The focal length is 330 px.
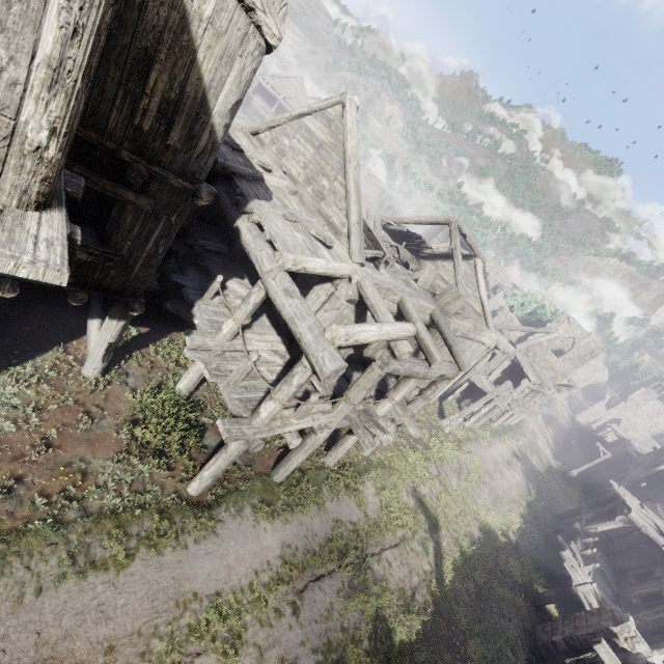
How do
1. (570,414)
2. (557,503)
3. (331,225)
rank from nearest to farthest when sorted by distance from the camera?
(331,225) < (557,503) < (570,414)

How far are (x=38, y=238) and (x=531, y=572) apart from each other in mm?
21324

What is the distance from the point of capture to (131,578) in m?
5.84

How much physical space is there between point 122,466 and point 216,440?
2351mm

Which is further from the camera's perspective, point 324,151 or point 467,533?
point 467,533

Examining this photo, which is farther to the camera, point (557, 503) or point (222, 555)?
point (557, 503)

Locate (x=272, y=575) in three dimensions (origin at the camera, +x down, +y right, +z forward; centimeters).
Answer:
(551, -135, 752)

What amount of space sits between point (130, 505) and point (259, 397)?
323cm

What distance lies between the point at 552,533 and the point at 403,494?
52.4ft

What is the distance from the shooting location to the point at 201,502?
306 inches

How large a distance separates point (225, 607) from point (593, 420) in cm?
6945

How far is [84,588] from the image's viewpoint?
5426 mm

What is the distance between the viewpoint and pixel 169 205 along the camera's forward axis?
19.1 feet

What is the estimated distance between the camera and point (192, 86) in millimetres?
4660

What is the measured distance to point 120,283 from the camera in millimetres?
6539

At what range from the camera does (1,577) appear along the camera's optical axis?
16.5 ft

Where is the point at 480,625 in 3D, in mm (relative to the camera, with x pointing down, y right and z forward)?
(9863, 5010, 11172)

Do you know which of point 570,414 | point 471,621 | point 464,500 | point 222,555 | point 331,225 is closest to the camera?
point 222,555

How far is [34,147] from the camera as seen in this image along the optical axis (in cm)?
254

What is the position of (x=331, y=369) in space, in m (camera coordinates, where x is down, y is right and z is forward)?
(0.70, -0.01, 6.11)

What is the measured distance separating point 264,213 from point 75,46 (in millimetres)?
6443

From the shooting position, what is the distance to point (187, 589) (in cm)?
628

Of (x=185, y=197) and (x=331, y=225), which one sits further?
(x=331, y=225)
